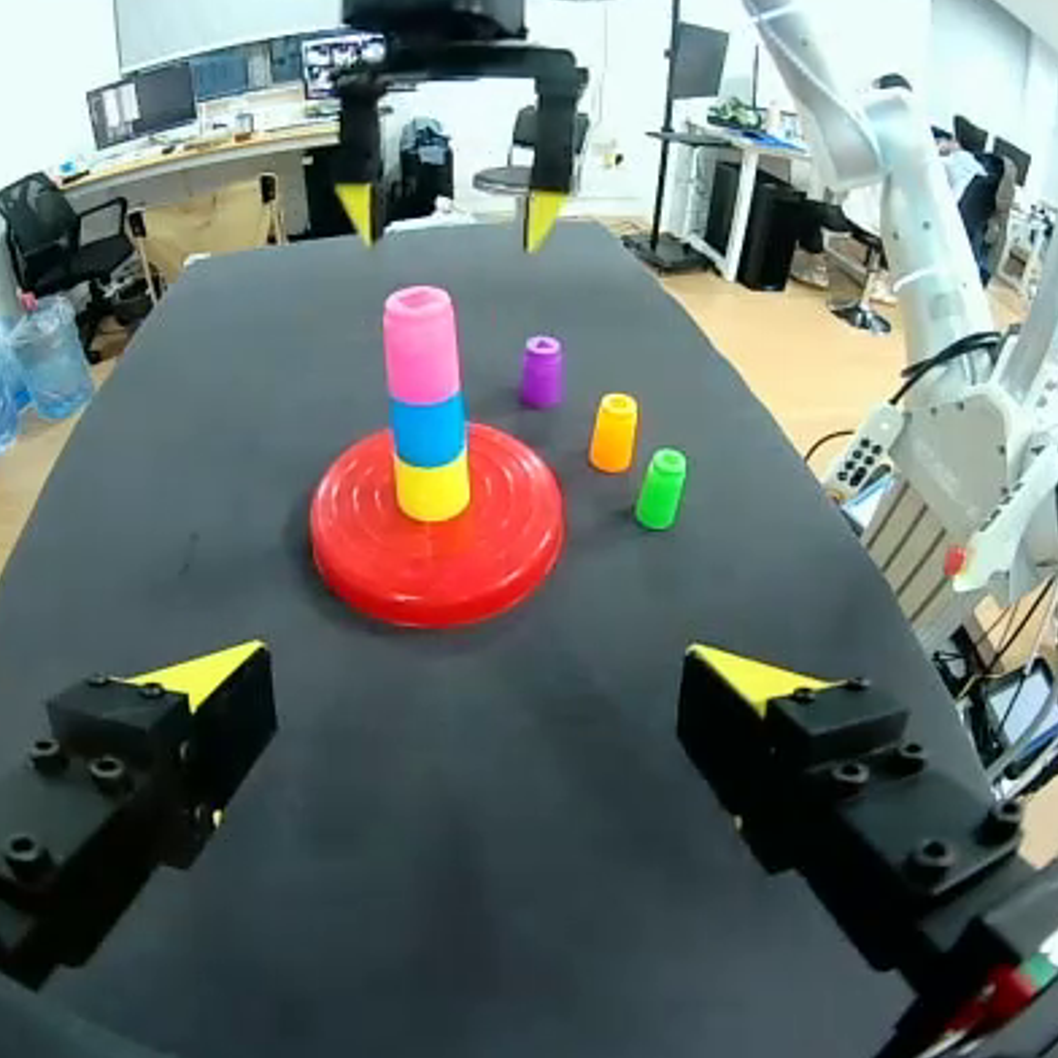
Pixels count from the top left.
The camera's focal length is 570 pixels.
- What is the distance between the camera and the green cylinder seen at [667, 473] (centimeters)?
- Around 35.3 centimeters.
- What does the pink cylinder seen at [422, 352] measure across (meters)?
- Around 0.037 meters.
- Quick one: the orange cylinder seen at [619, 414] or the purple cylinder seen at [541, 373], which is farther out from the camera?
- The purple cylinder.
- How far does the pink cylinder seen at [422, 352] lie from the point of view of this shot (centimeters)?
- Around 29.2 centimeters.
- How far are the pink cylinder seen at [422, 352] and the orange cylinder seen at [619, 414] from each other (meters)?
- Around 0.173 meters.
